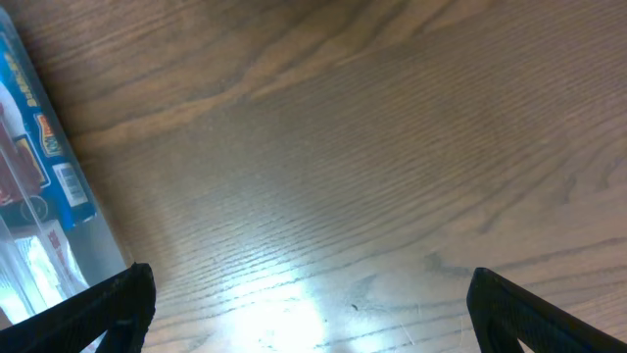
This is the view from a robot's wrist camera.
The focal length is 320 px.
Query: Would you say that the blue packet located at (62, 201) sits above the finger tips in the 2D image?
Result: Yes.
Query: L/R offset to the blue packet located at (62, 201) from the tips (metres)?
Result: About 0.190 m to the left.
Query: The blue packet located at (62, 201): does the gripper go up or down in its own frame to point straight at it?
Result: It's down.
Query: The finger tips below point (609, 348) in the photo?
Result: No.
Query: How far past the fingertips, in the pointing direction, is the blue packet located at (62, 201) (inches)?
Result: 5.4 in.
